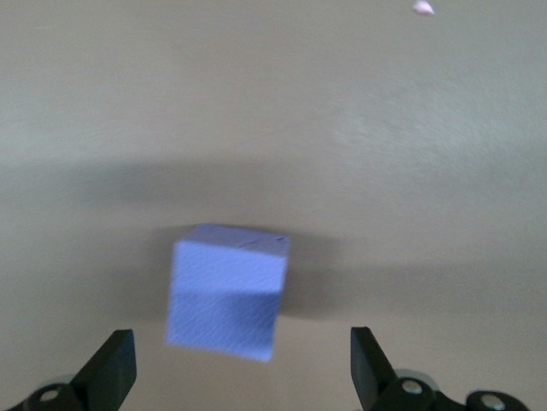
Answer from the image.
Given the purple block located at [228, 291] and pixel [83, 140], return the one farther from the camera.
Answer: pixel [83, 140]
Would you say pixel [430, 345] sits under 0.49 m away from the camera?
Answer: yep
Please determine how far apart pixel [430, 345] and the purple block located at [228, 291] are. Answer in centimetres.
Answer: 15.4 cm
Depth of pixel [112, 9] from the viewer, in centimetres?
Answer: 23.4 cm
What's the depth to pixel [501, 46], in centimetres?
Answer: 22.8 cm
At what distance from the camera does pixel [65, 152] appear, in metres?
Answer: 0.248 m
